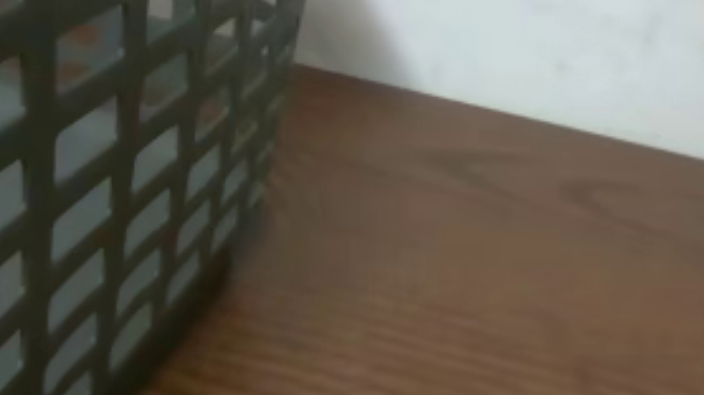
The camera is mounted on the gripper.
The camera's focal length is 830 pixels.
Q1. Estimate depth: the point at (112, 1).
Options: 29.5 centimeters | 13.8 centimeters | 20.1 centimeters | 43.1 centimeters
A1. 20.1 centimeters

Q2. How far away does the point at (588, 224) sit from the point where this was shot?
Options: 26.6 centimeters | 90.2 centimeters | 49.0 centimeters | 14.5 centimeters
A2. 49.0 centimeters

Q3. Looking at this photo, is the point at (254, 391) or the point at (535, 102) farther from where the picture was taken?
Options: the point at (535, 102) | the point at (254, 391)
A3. the point at (535, 102)

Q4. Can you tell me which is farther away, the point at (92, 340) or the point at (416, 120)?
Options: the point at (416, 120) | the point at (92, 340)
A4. the point at (416, 120)

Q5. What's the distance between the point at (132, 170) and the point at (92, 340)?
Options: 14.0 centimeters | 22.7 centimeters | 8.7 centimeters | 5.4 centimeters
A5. 5.4 centimeters

